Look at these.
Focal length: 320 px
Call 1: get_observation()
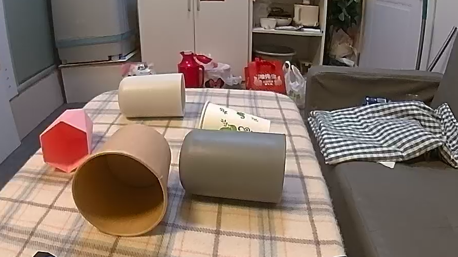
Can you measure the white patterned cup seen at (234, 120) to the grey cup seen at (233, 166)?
3.4 inches.
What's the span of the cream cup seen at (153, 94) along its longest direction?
4.2 inches.
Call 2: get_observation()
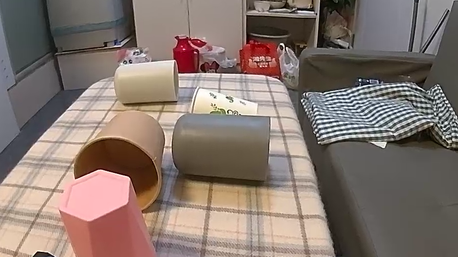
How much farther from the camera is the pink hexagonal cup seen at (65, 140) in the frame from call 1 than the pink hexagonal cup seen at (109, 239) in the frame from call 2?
6.9 inches.
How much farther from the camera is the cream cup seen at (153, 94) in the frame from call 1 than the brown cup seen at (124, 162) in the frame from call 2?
3.9 inches.
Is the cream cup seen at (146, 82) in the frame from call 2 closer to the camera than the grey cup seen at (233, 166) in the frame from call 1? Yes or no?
No.
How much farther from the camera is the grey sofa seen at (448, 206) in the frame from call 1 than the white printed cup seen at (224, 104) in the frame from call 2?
7.4 inches.
